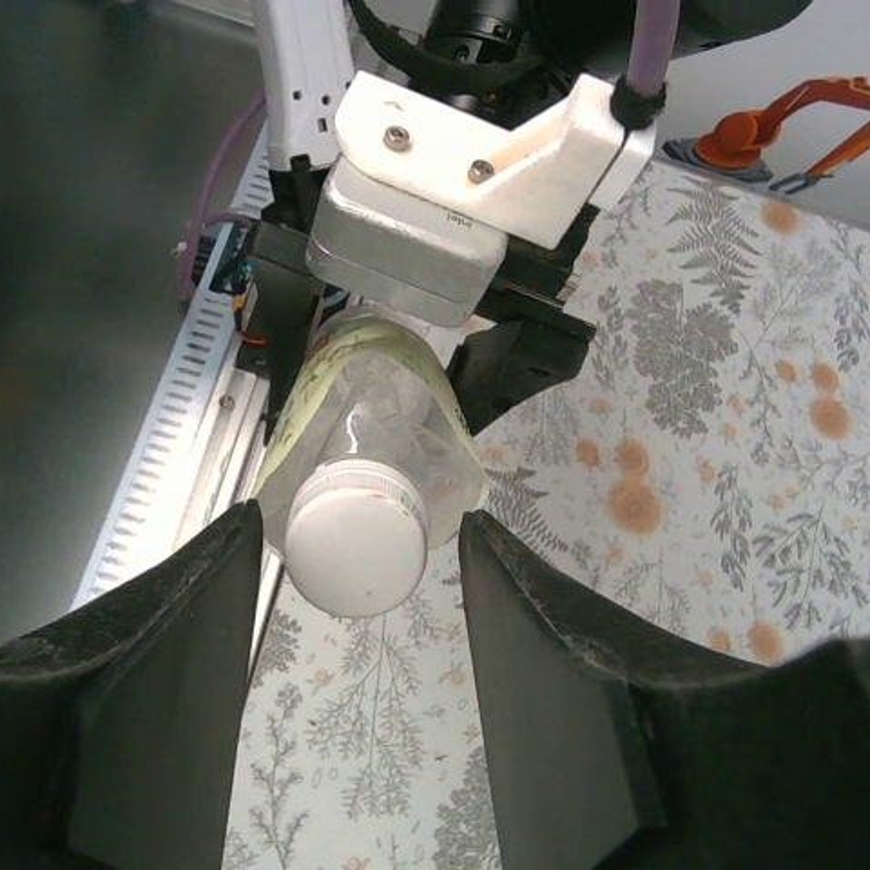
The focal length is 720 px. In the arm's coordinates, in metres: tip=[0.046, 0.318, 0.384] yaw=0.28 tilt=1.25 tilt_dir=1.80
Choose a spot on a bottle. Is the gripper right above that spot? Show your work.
Bottle: at (370, 481)
Spot straight below the gripper: (359, 523)
Offset right in the image ≈ 0.001 m
Offset up in the image ≈ 0.007 m
Image right, in the arm's axes = (cos(yaw), sin(yaw)) = (cos(0.28), sin(0.28)) = (0.961, 0.276)
Image up, in the arm's axes = (-sin(yaw), cos(yaw)) = (-0.276, 0.961)
Move = offset right × image right + offset up × image up = 0.001 × (0.961, 0.276) + 0.007 × (-0.276, 0.961) = (-0.001, 0.007) m
New position = tip + move = (0.046, 0.318) + (-0.001, 0.007) = (0.045, 0.325) m
Length of the move = √((-0.001)² + 0.007²) = 0.007 m
Lined up (within 0.02 m)? 0.007 < 0.02, so yes
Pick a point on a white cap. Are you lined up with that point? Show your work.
White cap: at (357, 539)
Spot straight below the gripper: (359, 523)
Offset right in the image ≈ -0.001 m
Offset up in the image ≈ -0.004 m
Image right, in the arm's axes = (cos(yaw), sin(yaw)) = (cos(0.28), sin(0.28)) = (0.961, 0.276)
Image up, in the arm's axes = (-sin(yaw), cos(yaw)) = (-0.276, 0.961)
Move = offset right × image right + offset up × image up = -0.001 × (0.961, 0.276) + (-0.004) × (-0.276, 0.961) = (0.000, -0.004) m
New position = tip + move = (0.046, 0.318) + (0.000, -0.004) = (0.046, 0.314) m
Length of the move = √(0.000² + (-0.004)²) = 0.004 m
Lined up (within 0.02 m)? 0.004 < 0.02, so yes
